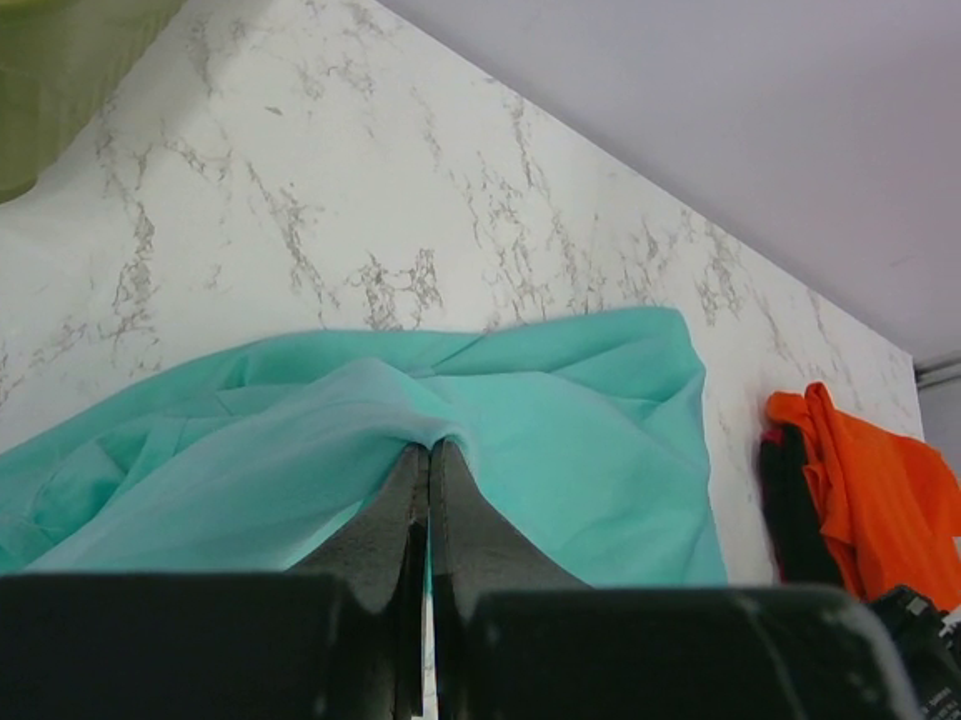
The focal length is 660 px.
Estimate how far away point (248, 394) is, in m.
0.347
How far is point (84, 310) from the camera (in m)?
0.364
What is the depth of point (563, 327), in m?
0.526
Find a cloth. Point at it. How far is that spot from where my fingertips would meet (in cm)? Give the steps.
Where the fingertips would meet: at (429, 461), depth ≈ 14.9 cm
Cloth: at (803, 559), depth ≈ 54.7 cm
Ahead = object depth - fingertip depth = 54.7 - 14.9 = 39.8 cm
Right of the fingertips ≈ 31.1 cm
Down from the fingertips ≈ 13.3 cm
Distance = sqrt(ahead^2 + right^2 + down^2) = sqrt(39.8^2 + 31.1^2 + 13.3^2) = 52.2 cm
